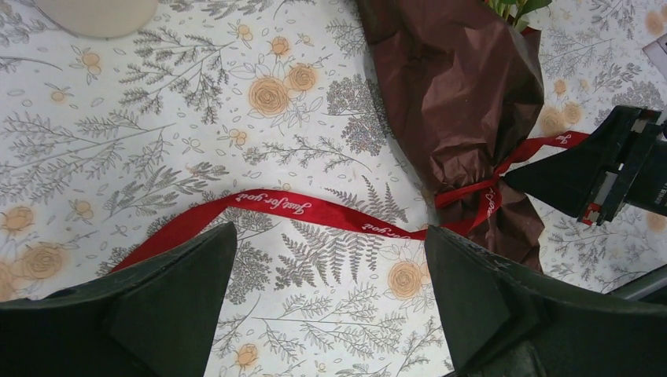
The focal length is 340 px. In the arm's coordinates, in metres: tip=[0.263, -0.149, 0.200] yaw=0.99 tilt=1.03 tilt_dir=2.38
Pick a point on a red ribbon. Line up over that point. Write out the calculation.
Red ribbon: at (292, 206)
Going straight down, the gripper lands at: (277, 236)
Error right in the picture ≈ 0.013 m
Error up in the picture ≈ 0.029 m
Picture right, in the arm's axes = (cos(yaw), sin(yaw)) = (cos(0.99), sin(0.99)) = (0.549, 0.836)
Picture up, in the arm's axes = (-sin(yaw), cos(yaw)) = (-0.836, 0.549)
Move = error right × picture right + error up × picture up = 0.013 × (0.549, 0.836) + 0.029 × (-0.836, 0.549) = (-0.017, 0.027) m
New position = tip + move = (0.263, -0.149) + (-0.017, 0.027) = (0.246, -0.122) m
Distance to move = √((-0.017)² + 0.027²) = 0.032 m
Lined up before moving (within 0.02 m)? 0.032 ≥ 0.02, so no
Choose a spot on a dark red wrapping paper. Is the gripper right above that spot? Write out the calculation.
Dark red wrapping paper: at (457, 63)
Going straight down, the gripper lands at: (277, 236)
Error right in the picture ≈ 0.153 m
Error up in the picture ≈ 0.162 m
Picture right, in the arm's axes = (cos(yaw), sin(yaw)) = (cos(0.99), sin(0.99)) = (0.549, 0.836)
Picture up, in the arm's axes = (-sin(yaw), cos(yaw)) = (-0.836, 0.549)
Move = error right × picture right + error up × picture up = 0.153 × (0.549, 0.836) + 0.162 × (-0.836, 0.549) = (-0.051, 0.217) m
New position = tip + move = (0.263, -0.149) + (-0.051, 0.217) = (0.212, 0.068) m
Distance to move = √((-0.051)² + 0.217²) = 0.223 m
Lined up (within 0.02 m)? 0.223 ≥ 0.02, so no
